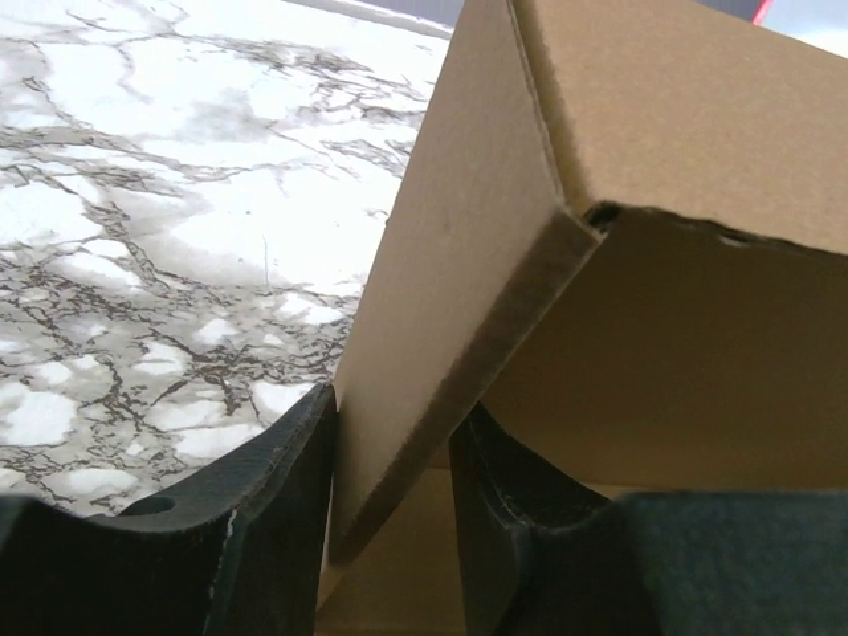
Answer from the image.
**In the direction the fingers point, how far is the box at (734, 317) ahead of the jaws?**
2.6 centimeters.

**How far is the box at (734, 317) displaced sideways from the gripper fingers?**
10.0 centimeters to the right.

